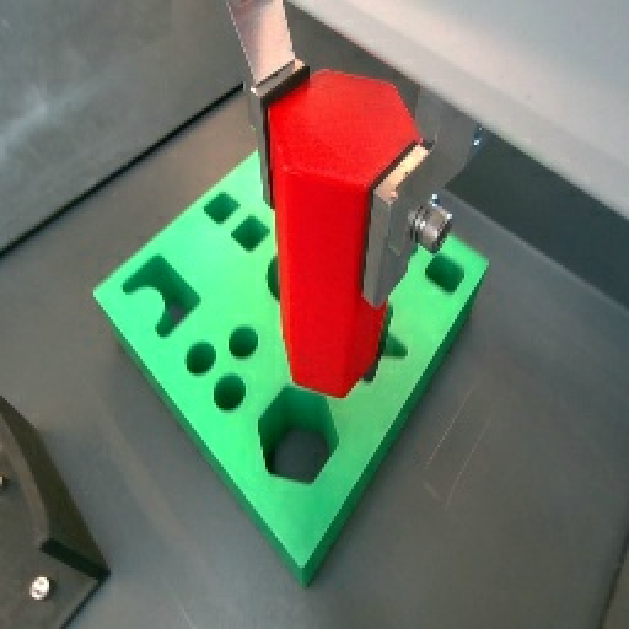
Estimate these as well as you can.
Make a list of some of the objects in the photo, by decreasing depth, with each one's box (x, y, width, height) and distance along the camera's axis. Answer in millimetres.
1. green block with holes: [96, 155, 390, 430]; 301 mm
2. black plastic part: [0, 398, 108, 231]; 204 mm

